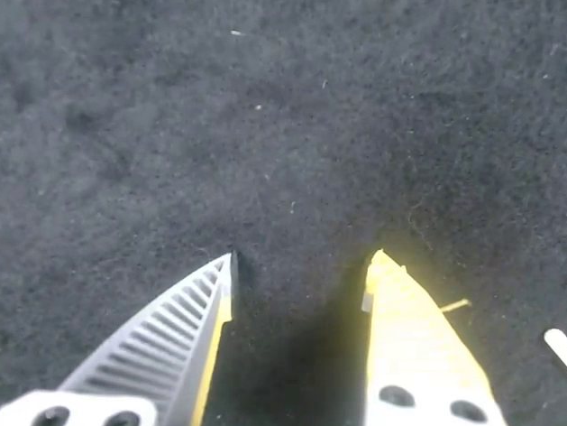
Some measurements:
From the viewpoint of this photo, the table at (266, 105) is 10.6 centimeters away.
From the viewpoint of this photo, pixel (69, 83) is 11.3 centimeters away.
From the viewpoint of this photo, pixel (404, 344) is 9.2 centimeters away.
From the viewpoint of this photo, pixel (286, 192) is 11.1 centimeters away.
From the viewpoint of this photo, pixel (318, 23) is 10.3 centimeters away.
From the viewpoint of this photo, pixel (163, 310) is 8.4 centimeters away.
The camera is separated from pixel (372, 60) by 10.5 centimeters.
